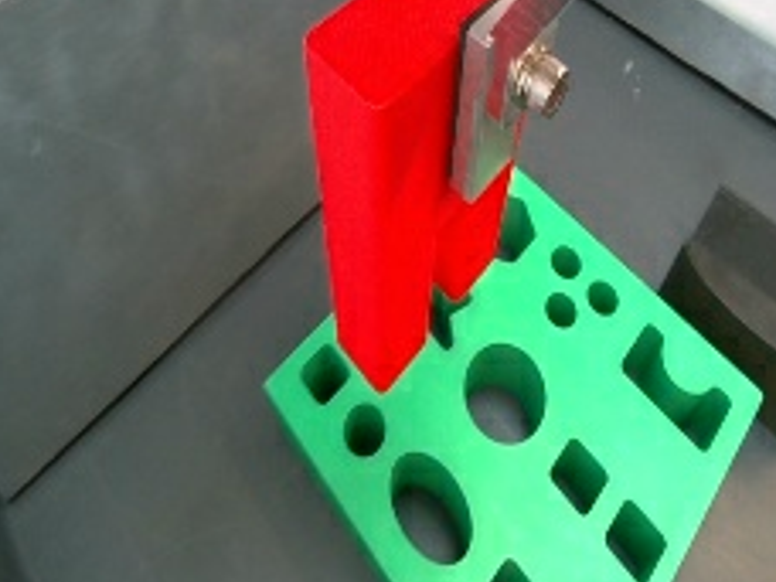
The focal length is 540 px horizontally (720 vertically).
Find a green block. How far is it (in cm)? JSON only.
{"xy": [566, 539], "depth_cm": 29.9}
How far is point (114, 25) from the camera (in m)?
0.588
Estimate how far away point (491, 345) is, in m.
0.358
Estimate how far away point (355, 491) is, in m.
0.313
